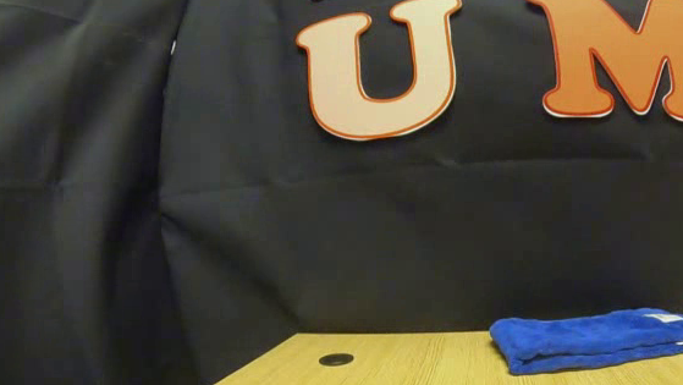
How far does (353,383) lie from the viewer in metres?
0.478

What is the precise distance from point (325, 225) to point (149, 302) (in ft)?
1.257

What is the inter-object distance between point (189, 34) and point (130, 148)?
357 mm

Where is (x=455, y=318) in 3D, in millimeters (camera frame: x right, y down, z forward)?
(202, 254, 643)

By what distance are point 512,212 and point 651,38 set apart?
0.461 m

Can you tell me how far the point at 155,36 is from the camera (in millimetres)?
766

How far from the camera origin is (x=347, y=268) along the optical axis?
28.42 inches

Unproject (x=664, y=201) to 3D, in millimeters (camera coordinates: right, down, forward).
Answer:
(525, -17, 490)

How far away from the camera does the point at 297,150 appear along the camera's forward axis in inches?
30.32

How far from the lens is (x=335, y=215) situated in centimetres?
73.3

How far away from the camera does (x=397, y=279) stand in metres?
0.685

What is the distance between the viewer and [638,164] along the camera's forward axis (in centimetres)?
51.1

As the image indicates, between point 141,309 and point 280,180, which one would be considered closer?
point 141,309

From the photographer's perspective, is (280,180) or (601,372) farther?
(280,180)

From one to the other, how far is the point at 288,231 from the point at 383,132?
11.07 inches

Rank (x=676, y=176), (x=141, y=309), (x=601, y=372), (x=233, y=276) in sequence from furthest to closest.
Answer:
1. (x=233, y=276)
2. (x=141, y=309)
3. (x=676, y=176)
4. (x=601, y=372)

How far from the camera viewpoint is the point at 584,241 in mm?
555

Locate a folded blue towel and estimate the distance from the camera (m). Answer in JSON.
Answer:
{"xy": [606, 339], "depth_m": 0.419}
